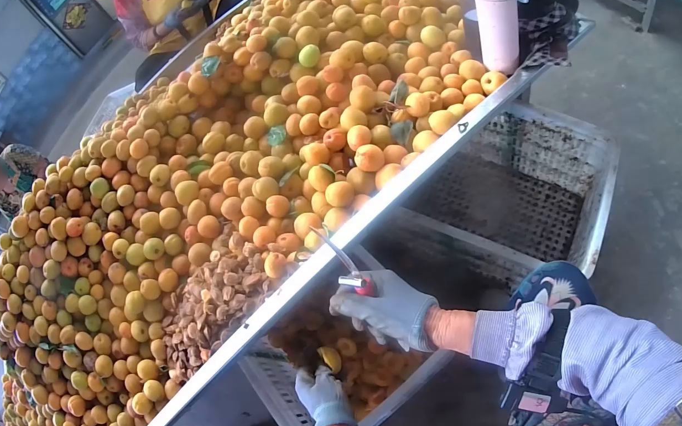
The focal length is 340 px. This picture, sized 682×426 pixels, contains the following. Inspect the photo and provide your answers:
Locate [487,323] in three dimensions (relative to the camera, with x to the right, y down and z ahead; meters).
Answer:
(0.139, 0.105, 0.290)

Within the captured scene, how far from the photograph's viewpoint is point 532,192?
2.665ft

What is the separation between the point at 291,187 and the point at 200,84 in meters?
0.330

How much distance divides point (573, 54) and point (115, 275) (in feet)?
5.151

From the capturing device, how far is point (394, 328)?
32.2cm

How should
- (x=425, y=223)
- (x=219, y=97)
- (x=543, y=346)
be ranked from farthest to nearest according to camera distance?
1. (x=219, y=97)
2. (x=425, y=223)
3. (x=543, y=346)

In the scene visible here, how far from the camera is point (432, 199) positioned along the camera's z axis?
90.1 cm

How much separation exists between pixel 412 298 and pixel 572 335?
0.539 feet

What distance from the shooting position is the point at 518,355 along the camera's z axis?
0.856ft

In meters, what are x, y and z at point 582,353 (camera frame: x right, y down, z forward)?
(0.206, 0.118, 0.220)

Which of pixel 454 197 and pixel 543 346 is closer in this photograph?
pixel 543 346

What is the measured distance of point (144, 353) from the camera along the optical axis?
50.5 centimetres

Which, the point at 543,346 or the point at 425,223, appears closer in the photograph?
the point at 543,346

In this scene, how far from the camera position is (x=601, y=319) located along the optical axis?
0.228 m

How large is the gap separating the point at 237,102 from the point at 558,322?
697 mm

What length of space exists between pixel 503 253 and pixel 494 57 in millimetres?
344

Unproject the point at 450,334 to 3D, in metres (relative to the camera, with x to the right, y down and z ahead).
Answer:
(0.105, 0.118, 0.303)

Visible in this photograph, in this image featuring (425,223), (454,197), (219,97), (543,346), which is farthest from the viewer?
(454,197)

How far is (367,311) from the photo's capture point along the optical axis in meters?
0.339

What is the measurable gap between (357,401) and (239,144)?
1.803 feet

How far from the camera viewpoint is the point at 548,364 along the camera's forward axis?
246 millimetres

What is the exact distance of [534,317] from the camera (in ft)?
0.881
